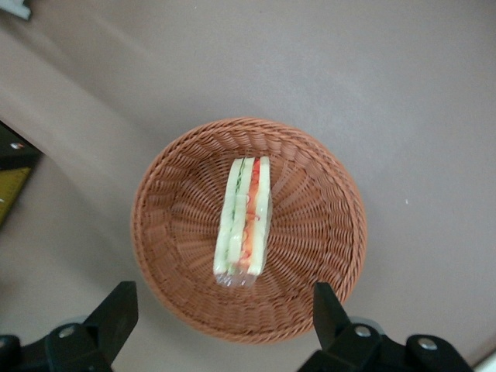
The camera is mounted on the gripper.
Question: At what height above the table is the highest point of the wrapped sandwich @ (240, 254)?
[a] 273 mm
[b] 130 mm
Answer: [b]

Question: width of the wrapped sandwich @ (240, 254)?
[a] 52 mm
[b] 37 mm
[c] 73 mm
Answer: [a]

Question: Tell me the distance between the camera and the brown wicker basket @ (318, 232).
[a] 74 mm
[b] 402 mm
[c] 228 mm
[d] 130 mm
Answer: [b]

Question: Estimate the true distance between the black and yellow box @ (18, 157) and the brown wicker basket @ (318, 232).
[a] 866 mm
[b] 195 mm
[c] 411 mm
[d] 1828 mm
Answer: [c]

